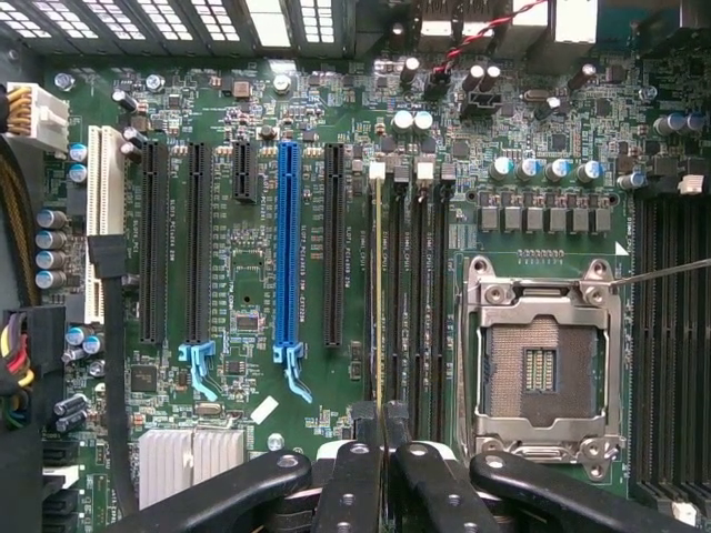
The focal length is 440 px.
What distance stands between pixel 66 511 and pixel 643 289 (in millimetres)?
281

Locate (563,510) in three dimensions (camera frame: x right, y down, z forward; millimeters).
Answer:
(42, 48, 87)

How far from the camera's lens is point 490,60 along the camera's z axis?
0.20 meters

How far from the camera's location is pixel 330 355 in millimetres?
201

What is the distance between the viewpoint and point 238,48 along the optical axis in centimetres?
19.4

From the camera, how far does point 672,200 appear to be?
0.20 m

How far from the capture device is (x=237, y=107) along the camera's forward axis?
7.92 inches

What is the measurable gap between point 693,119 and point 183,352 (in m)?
0.25

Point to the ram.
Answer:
[380, 301]

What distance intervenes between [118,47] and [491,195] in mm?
181

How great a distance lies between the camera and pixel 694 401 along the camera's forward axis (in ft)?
0.66

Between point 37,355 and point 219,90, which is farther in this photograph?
point 219,90

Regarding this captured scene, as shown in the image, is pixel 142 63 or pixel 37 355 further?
pixel 142 63

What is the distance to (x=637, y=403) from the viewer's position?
201 mm

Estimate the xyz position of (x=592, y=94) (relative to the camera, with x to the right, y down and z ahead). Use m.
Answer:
(0.112, -0.083, 0.203)

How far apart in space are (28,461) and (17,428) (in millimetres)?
14

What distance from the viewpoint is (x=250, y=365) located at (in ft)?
0.66
